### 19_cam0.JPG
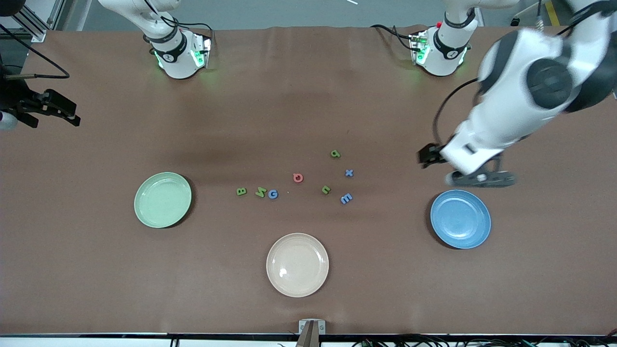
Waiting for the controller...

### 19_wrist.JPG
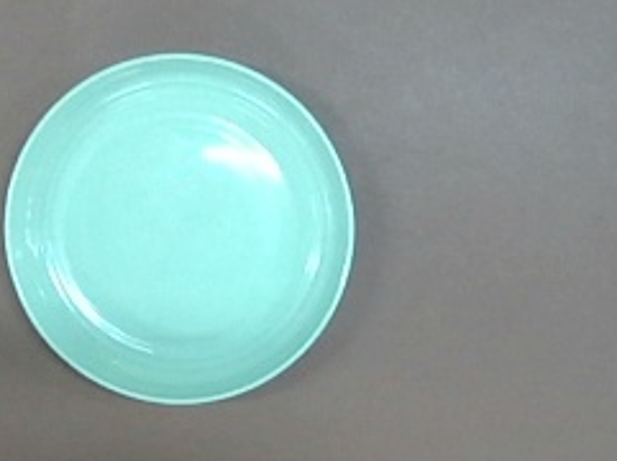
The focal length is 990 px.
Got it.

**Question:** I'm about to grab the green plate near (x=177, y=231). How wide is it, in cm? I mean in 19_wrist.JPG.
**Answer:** 19.9 cm

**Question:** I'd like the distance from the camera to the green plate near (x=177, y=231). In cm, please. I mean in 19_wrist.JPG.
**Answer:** 58.4 cm

